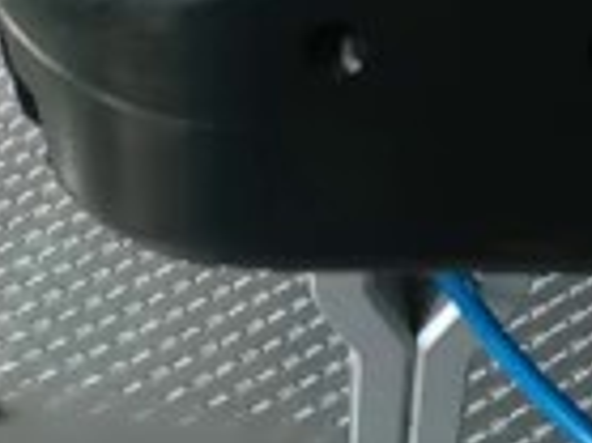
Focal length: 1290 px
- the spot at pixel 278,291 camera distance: 64.8 centimetres
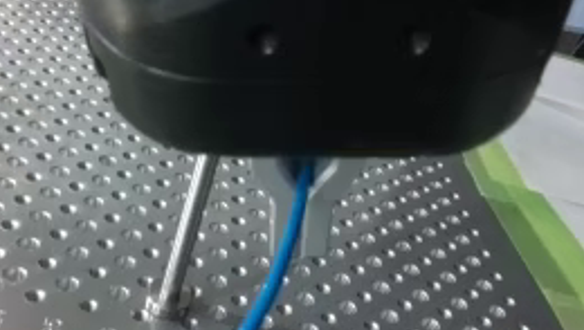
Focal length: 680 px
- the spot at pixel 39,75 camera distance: 40.8 centimetres
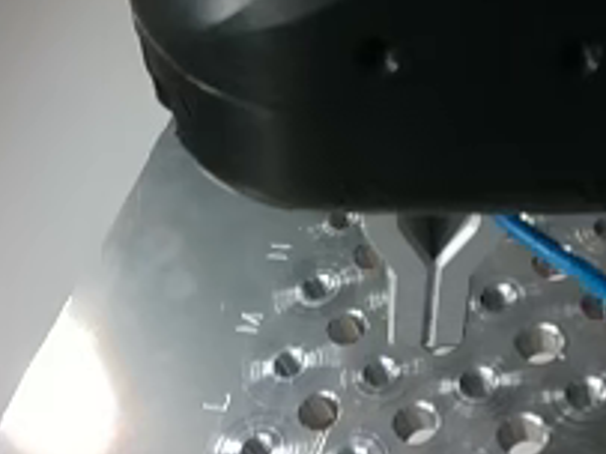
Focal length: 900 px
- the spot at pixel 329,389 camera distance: 17.9 centimetres
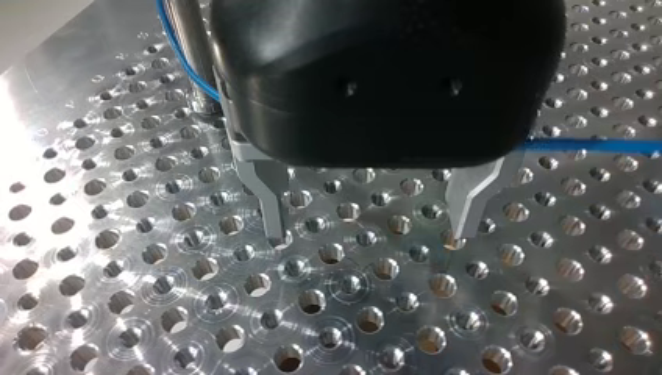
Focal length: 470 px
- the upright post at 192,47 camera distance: 18.8 centimetres
